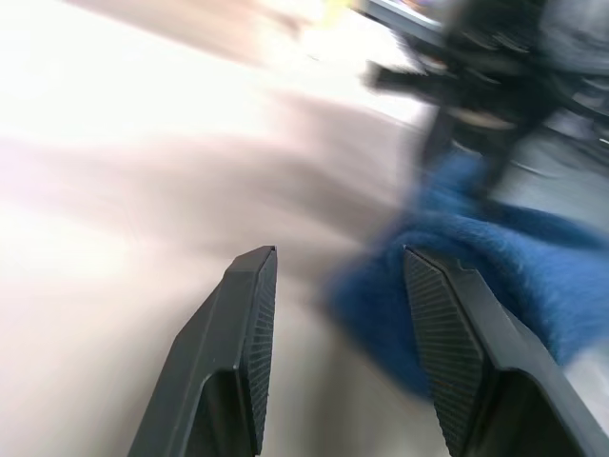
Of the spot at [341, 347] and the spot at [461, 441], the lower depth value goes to the spot at [461, 441].
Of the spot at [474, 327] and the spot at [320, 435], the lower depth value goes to the spot at [474, 327].
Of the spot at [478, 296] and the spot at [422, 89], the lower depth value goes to the spot at [478, 296].
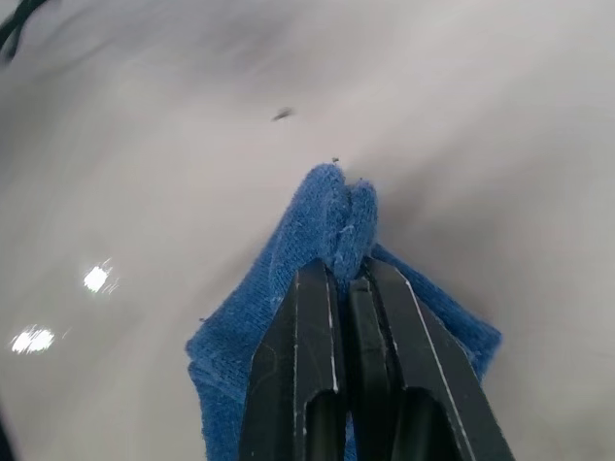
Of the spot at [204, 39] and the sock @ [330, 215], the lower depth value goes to the sock @ [330, 215].
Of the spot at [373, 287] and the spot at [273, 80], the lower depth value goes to the spot at [373, 287].
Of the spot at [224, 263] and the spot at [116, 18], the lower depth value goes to the spot at [224, 263].
